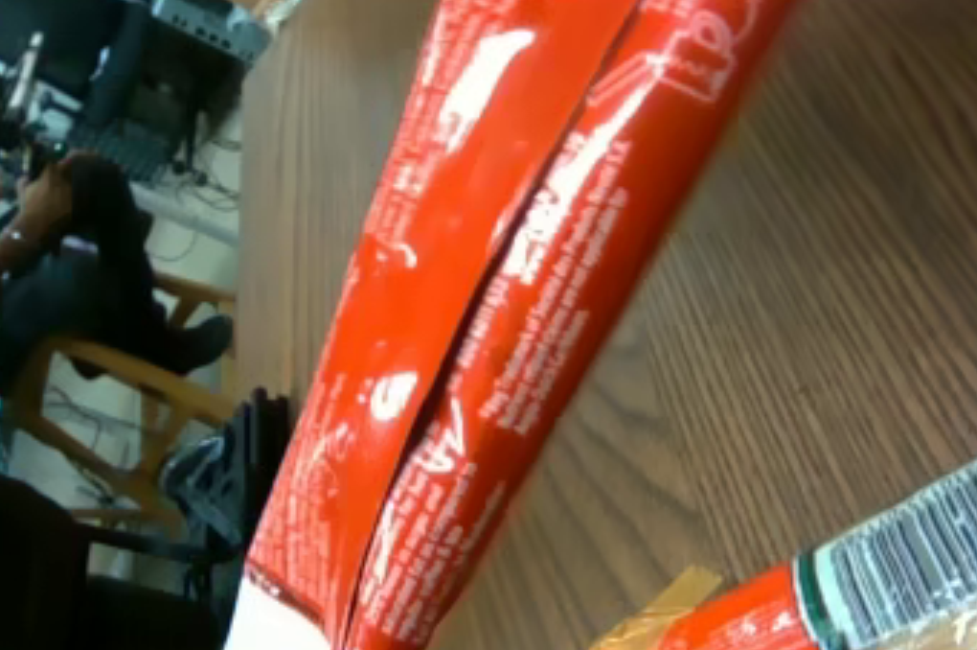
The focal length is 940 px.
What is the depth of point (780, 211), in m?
0.27
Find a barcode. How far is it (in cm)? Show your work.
Pixel: (966, 530)
Endpoints: (909, 498), (959, 602)
Span in the image = √((959 − 909)² + (602 − 498)²) = 115 px
Actual span ≈ 2.3 cm
Distance from the camera = focal length × actual span ÷ span in the image = 940 × 2.3 ÷ 115 = 18.8 cm
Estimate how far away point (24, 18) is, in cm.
312.7
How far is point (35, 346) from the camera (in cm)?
184.2
